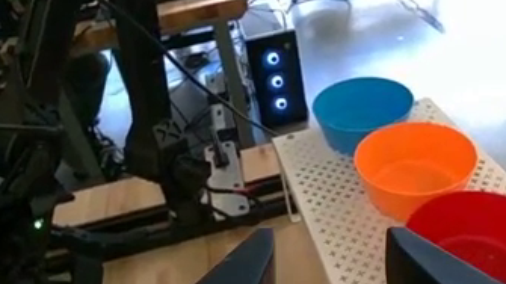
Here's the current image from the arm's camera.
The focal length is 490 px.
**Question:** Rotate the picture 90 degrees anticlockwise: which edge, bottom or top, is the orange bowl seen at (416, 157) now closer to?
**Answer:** top

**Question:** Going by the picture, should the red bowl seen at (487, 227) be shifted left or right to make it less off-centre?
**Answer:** left

